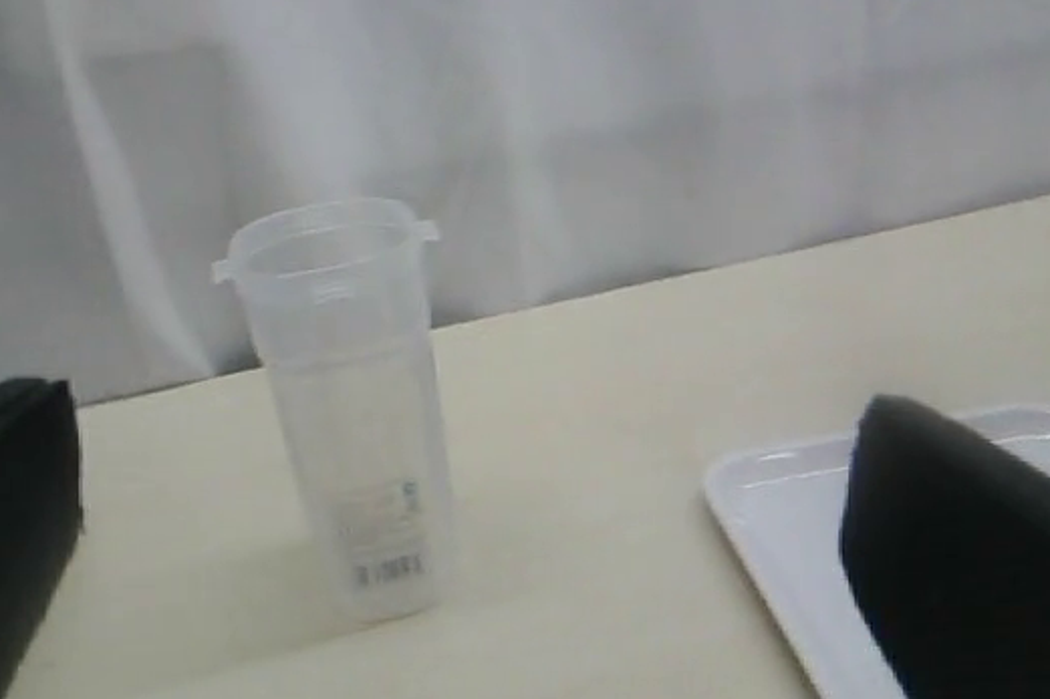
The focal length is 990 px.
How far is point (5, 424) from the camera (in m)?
0.087
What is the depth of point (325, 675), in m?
0.406
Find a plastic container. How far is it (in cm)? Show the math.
Position in the image: (347, 407)
Edges: (322, 204), (344, 604)
Size in the image = sqrt((344 - 322)**2 + (604 - 204)**2) = 401 px
True size ~ 17.2 cm
Depth = focal length * true size / size in the image = 990 * 17.2 / 401 = 42.5 cm
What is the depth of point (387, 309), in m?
0.382
